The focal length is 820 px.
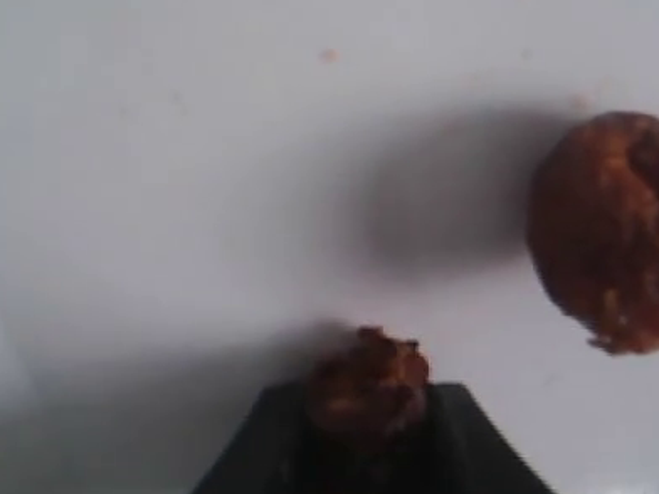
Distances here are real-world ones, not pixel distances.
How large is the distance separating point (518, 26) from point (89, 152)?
0.176ft

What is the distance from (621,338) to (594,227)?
1.4cm

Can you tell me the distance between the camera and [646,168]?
91mm

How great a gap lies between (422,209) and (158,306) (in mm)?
37

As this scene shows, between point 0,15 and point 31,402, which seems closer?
point 0,15

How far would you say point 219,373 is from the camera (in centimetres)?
11.8

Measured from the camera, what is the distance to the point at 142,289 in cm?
11.0

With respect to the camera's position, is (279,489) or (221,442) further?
(221,442)

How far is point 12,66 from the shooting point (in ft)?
0.31

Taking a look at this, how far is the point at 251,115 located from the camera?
10.0 centimetres

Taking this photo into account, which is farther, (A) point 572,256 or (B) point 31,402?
(B) point 31,402

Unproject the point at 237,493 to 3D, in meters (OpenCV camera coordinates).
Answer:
(-0.010, 0.026, 0.088)

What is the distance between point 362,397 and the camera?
110 millimetres

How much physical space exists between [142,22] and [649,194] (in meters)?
0.06

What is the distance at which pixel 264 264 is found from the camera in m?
0.11

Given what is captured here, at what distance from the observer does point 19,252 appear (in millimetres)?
105

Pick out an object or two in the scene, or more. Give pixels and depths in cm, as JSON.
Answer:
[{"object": "tray", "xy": [157, 113], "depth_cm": 9.8}]

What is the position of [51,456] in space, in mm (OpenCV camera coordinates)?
(-39, 30, 120)
